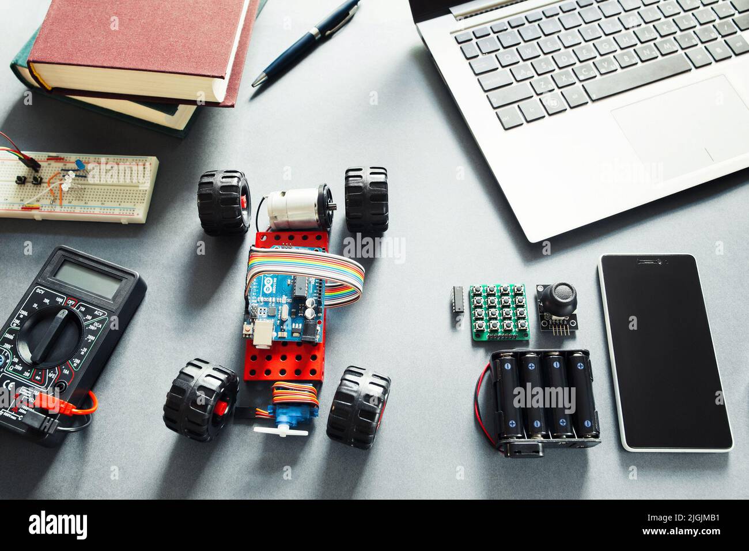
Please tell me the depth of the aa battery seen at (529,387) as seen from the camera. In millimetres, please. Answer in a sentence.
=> The aa battery seen at (529,387) appears at a camera distance of 425mm.
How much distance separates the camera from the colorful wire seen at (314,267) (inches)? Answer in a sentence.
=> Looking through the camera, the colorful wire seen at (314,267) is about 16.7in away.
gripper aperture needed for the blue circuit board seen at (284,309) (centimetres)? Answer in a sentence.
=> A gripper closing on the blue circuit board seen at (284,309) needs an opening of about 5.5cm.
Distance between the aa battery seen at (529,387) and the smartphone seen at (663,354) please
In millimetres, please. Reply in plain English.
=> Straight-line distance, the aa battery seen at (529,387) to the smartphone seen at (663,354): 99mm.
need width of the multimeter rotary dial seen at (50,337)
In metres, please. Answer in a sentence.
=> The breadth of the multimeter rotary dial seen at (50,337) is about 0.038m.
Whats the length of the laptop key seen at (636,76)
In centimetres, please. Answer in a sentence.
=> The longest side of the laptop key seen at (636,76) is approximately 8.0cm.
